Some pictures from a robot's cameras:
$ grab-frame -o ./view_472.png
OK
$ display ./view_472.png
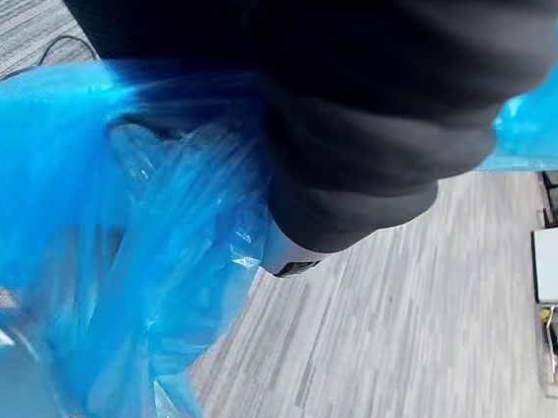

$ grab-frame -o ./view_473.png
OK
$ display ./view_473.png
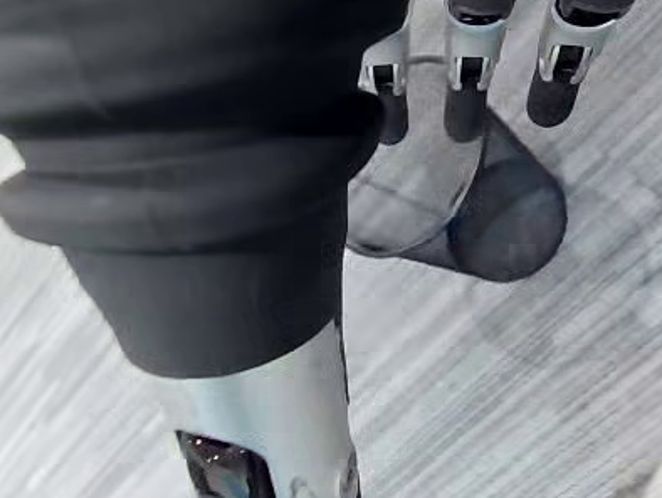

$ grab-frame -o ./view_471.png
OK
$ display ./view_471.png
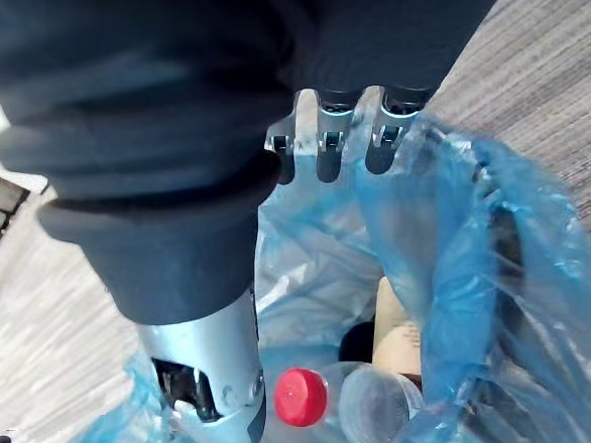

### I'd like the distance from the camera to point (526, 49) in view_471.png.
Approx. 42.5 centimetres.

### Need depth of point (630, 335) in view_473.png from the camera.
Approx. 54.8 centimetres.

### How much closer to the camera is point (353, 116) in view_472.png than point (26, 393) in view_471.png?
88.1 centimetres.

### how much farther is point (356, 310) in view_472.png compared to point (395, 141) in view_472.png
Approx. 96.9 centimetres.

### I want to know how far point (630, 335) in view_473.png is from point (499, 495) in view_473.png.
Approx. 24.5 centimetres.

